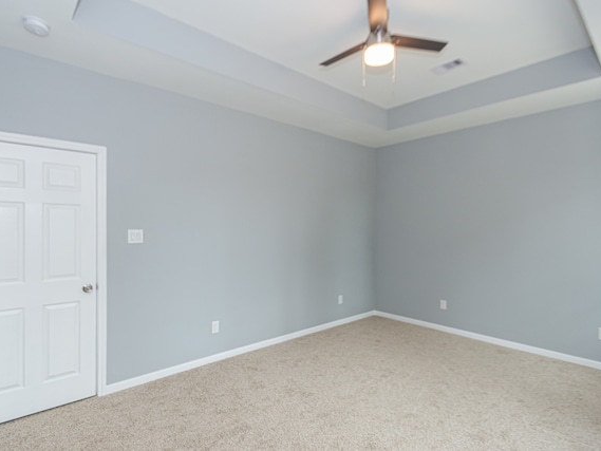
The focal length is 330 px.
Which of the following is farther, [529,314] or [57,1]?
[529,314]

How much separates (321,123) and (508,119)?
2207mm

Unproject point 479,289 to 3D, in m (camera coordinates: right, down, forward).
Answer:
(2.26, 0.81, 4.21)

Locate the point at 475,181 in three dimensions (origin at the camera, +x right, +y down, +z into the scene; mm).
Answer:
(2227, -562, 4234)

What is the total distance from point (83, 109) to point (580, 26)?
12.9ft

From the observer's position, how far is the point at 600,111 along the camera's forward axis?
3355 millimetres

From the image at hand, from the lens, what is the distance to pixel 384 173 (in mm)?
5236

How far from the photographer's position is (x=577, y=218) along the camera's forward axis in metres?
3.50

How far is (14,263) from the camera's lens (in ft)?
8.04

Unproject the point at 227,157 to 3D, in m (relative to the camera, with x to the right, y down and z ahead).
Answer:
(-0.78, -0.73, 3.59)

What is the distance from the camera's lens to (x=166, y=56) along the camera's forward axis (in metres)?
2.51

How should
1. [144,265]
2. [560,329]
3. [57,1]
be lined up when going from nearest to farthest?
[57,1] → [144,265] → [560,329]

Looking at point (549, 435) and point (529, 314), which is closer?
point (549, 435)

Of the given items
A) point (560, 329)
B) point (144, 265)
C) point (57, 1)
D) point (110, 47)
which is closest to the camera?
point (57, 1)

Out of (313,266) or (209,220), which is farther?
(313,266)

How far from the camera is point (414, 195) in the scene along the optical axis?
4856 mm

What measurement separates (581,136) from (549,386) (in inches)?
98.7

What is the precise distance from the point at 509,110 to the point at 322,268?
9.44 ft

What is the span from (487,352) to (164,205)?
381 centimetres

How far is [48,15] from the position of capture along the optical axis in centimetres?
208

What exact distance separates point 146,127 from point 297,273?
7.84 feet

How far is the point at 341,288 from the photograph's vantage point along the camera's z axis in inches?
191

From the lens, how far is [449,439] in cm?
222
